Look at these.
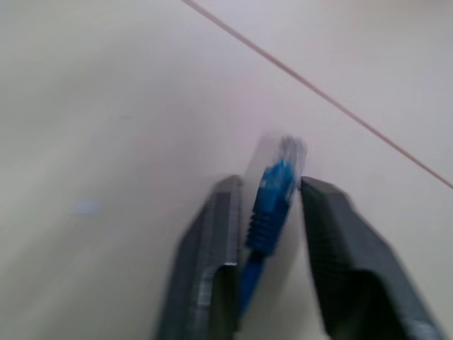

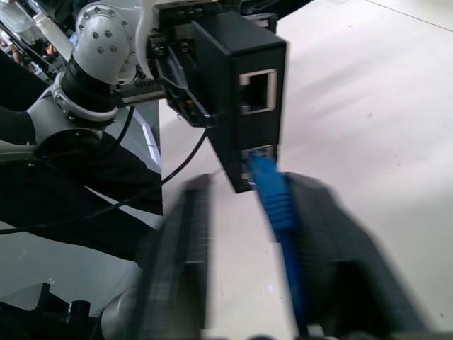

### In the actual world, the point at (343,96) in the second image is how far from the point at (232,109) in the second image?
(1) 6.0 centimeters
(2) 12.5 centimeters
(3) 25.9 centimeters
3

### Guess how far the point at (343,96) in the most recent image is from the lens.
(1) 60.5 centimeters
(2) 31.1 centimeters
2

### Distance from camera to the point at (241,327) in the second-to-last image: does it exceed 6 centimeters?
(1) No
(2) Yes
2

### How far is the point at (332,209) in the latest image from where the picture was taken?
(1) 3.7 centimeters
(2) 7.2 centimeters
2

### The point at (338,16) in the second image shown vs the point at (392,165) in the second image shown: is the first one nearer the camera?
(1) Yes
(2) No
2

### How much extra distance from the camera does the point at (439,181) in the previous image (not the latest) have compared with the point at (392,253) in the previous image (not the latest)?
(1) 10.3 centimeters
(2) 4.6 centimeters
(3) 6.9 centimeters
3

